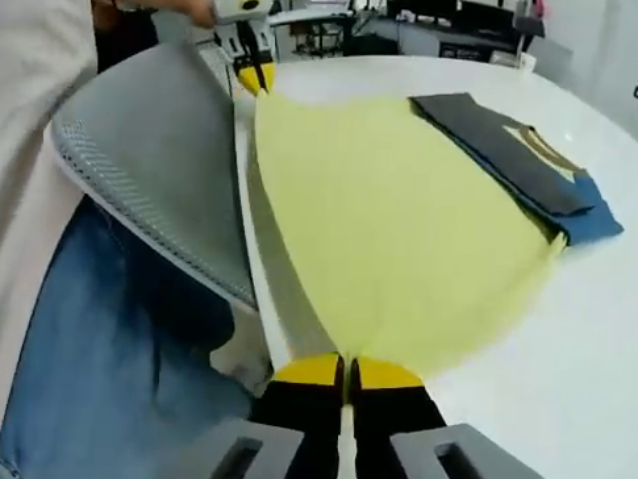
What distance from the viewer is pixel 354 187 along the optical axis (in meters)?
0.255

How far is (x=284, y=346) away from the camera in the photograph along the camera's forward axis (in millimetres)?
166

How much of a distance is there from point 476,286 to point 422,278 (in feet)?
0.141

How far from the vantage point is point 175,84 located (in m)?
0.257

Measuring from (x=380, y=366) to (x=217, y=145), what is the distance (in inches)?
11.86

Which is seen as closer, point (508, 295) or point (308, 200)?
point (508, 295)

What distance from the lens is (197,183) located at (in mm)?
218

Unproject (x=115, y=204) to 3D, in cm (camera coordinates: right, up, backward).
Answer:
(-10.9, 1.7, -11.9)

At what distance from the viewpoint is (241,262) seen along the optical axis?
21.8 cm

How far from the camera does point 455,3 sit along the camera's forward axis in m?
1.883

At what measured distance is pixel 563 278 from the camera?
0.171m

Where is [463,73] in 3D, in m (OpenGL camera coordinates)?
(0.382, 0.450, -0.579)

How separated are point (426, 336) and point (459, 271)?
0.200 feet

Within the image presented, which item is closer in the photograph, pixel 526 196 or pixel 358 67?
pixel 526 196

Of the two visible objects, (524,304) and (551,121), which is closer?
(524,304)

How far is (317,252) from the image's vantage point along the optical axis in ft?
0.671

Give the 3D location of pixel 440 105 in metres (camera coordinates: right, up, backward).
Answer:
(0.185, 0.207, -0.367)

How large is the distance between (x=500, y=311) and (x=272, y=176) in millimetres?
226

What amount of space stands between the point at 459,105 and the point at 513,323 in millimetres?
370

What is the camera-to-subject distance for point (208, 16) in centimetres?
28.2

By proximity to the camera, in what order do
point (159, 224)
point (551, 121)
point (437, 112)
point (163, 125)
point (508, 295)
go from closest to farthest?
point (159, 224)
point (508, 295)
point (163, 125)
point (437, 112)
point (551, 121)

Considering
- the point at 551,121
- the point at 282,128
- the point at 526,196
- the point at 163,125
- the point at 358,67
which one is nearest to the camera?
the point at 163,125

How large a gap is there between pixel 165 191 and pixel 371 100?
0.354 m
